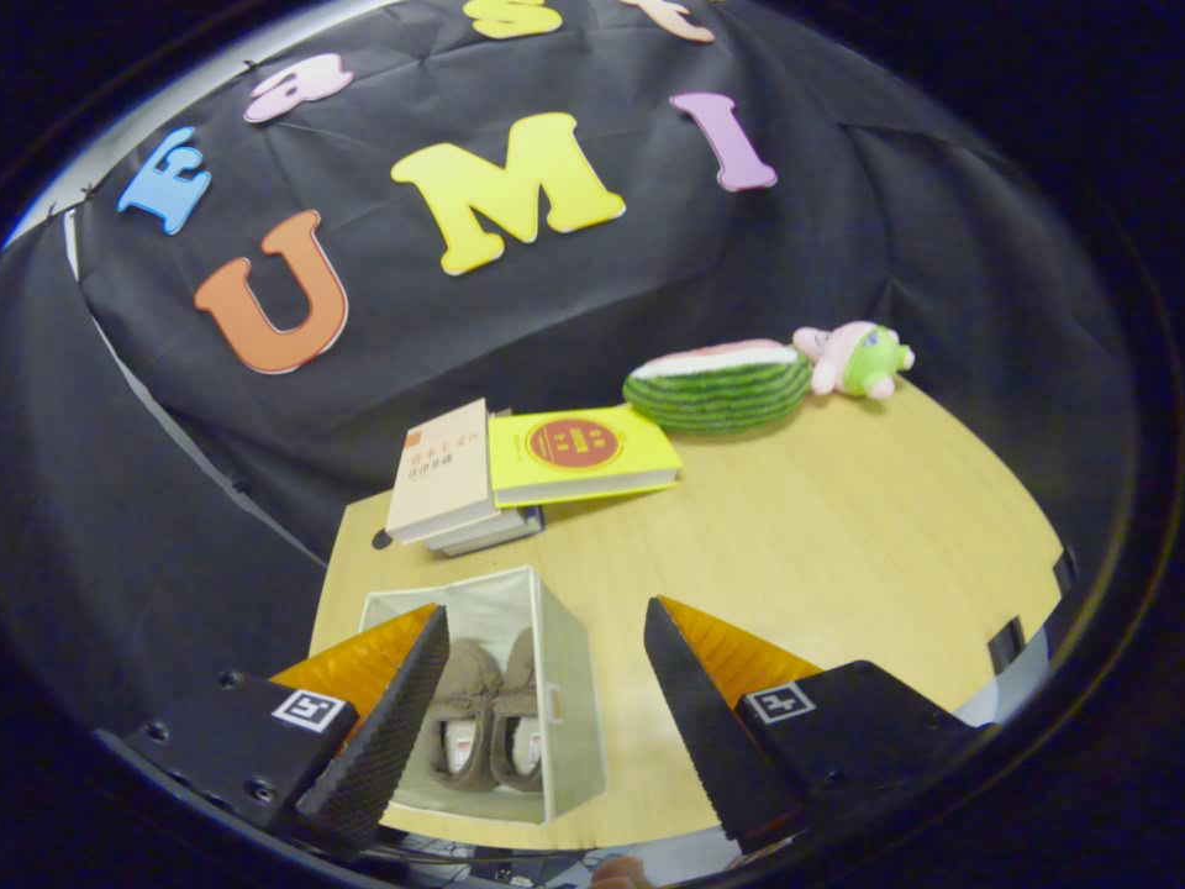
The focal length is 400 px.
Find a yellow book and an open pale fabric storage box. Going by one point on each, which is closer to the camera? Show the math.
Yellow book: pixel (585, 456), depth ≈ 56.9 cm
Open pale fabric storage box: pixel (567, 693), depth ≈ 28.9 cm
Compare the depths: 28.9 < 56.9
Closer: open pale fabric storage box
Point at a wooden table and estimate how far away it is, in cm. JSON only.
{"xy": [825, 555], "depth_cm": 37.9}
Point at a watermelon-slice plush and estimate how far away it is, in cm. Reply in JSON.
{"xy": [720, 384], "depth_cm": 53.4}
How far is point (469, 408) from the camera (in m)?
0.732
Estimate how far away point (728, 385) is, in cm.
52.9
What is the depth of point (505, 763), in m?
0.306
